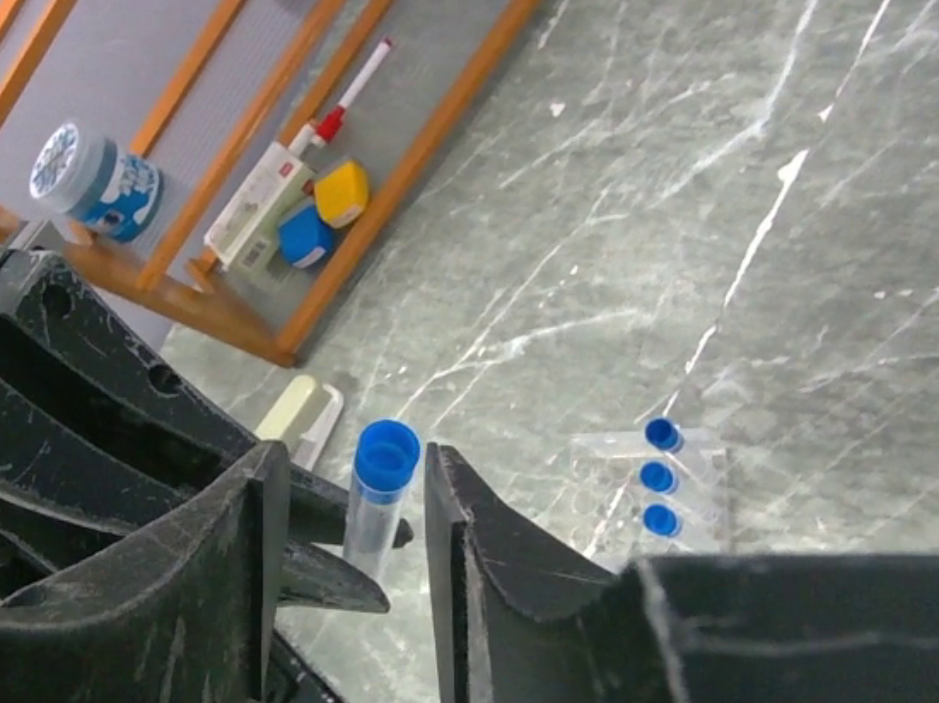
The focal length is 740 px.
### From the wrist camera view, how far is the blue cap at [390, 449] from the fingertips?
approx. 0.7cm

